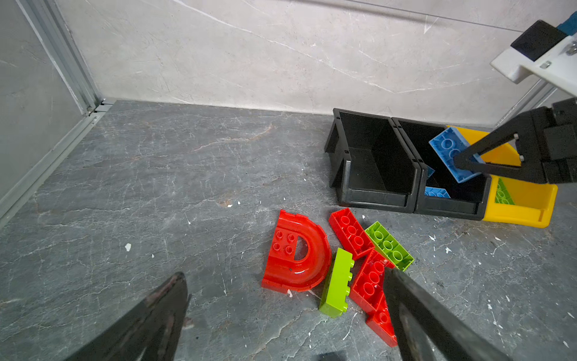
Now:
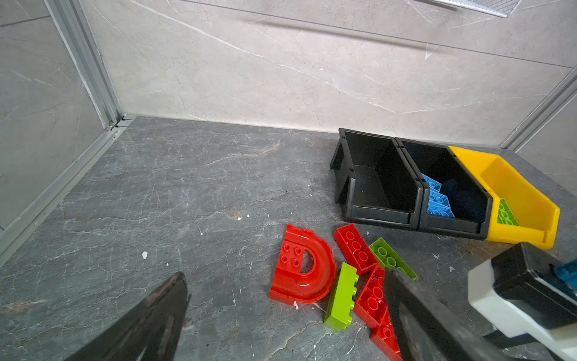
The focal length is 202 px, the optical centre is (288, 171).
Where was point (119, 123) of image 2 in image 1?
[98, 108]
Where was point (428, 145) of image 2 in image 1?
[426, 125]
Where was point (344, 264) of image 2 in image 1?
[340, 250]
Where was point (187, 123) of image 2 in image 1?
[172, 107]
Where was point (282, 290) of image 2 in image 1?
[275, 278]
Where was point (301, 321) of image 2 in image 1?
[295, 308]
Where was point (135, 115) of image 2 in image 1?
[115, 100]
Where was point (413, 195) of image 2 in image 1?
[410, 177]
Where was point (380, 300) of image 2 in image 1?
[376, 285]
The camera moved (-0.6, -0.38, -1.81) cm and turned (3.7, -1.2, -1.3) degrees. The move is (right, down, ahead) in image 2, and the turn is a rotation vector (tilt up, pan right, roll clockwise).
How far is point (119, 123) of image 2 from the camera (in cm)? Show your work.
Same point in image 1: (98, 108)
Lens distortion: small
With the camera's turn undone = (98, 108) rotated by (-3.7, 1.2, 1.3) degrees = (110, 119)
Parallax in x = 110 - 119 = -9 px, too small to triangulate
Estimated depth ≈ 49.0 cm
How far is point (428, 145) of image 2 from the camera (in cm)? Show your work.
Same point in image 1: (426, 125)
Lens distortion: small
With the camera's turn undone = (426, 125) rotated by (-3.7, 1.2, 1.3) degrees = (431, 141)
Parallax in y = 141 - 145 = -4 px, too small to triangulate
Estimated depth ≈ 42.6 cm
